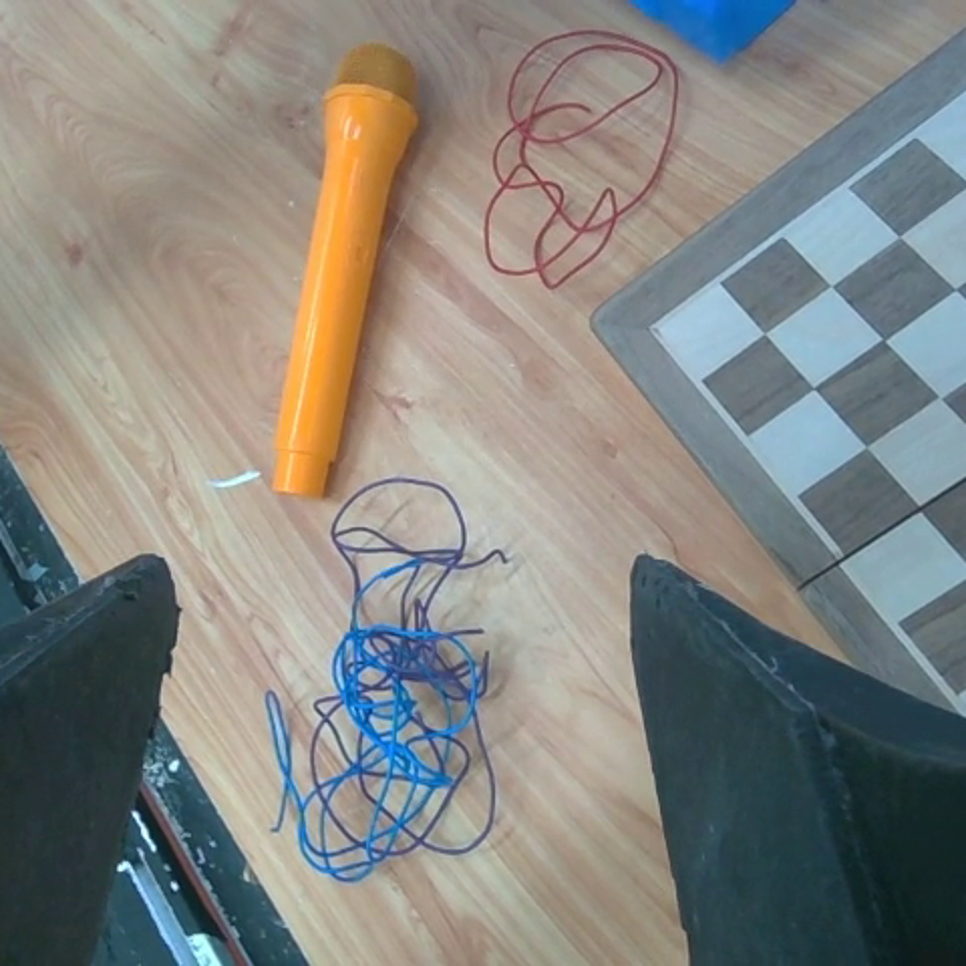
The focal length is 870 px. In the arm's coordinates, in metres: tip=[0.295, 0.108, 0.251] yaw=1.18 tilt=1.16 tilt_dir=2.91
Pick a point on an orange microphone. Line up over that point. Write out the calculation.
Orange microphone: at (367, 105)
Where the gripper would land: (618, 654)
Gap right in the image: about -0.102 m
Gap up in the image: about 0.271 m
Image right, in the arm's axes = (cos(yaw), sin(yaw)) = (cos(1.18), sin(1.18)) = (0.381, 0.925)
Image up, in the arm's axes = (-sin(yaw), cos(yaw)) = (-0.925, 0.381)
Move = gap right * image right + gap up * image up = -0.102 * (0.381, 0.925) + 0.271 * (-0.925, 0.381) = (-0.290, 0.009) m
Target = tip + move = (0.295, 0.108) + (-0.290, 0.009) = (0.005, 0.117) m
Distance to move = sqrt((-0.290)^2 + 0.009^2) = 0.290 m
Lined up before the move (within 0.02 m)? 0.290 >= 0.02, so no
